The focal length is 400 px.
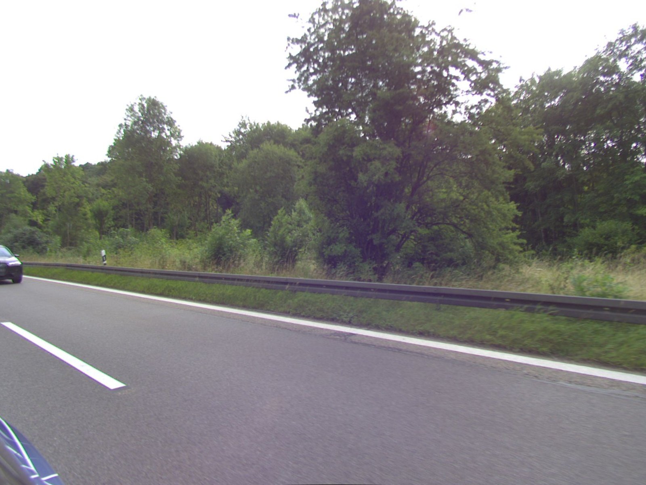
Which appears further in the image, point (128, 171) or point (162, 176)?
point (162, 176)

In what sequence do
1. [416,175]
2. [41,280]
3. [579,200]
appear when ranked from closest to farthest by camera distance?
[416,175] < [41,280] < [579,200]

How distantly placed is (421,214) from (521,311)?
7.07 meters

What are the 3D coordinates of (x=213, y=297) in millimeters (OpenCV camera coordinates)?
(-2955, 1461, 11084)

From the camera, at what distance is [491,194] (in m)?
11.1

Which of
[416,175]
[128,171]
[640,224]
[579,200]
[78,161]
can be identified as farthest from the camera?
[78,161]

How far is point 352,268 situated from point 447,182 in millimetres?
4070

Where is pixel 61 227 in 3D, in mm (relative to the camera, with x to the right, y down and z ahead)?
(-40687, -2295, 64408)

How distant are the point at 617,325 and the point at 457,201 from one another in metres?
6.52

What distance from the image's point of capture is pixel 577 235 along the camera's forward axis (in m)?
32.8

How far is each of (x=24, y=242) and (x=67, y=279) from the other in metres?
23.1

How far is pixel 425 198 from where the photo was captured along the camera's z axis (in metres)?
11.6

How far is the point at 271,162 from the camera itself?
34981 mm

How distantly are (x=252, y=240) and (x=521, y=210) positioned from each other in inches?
450

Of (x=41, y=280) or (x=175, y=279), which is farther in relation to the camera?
(x=41, y=280)

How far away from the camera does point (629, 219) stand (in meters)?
29.6

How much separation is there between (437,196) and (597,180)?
27123 millimetres

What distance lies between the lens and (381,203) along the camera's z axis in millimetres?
11706

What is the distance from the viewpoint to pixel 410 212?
1141 cm

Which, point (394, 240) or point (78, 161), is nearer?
point (394, 240)

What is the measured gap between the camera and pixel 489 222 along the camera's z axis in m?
11.5

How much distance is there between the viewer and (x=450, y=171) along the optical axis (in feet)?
36.3

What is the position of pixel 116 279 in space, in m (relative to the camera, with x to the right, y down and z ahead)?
(-8.03, 1.41, 15.99)
